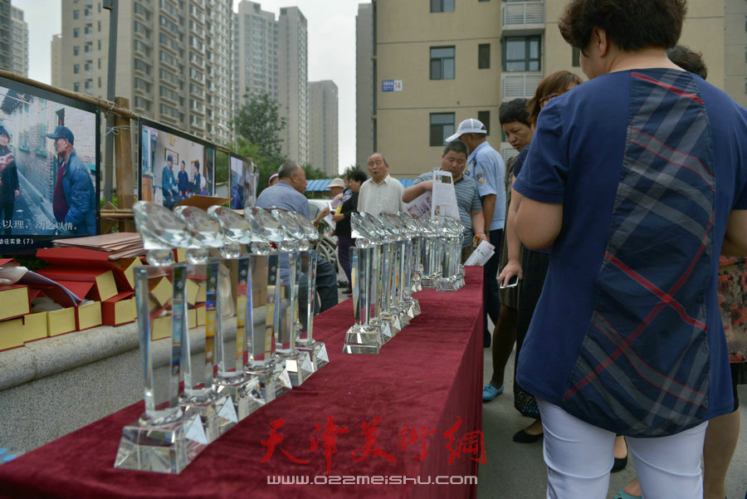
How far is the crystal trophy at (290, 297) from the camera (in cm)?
102.1
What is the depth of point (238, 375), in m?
0.85
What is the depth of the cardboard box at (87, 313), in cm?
202.9
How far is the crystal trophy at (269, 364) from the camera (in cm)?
93.2
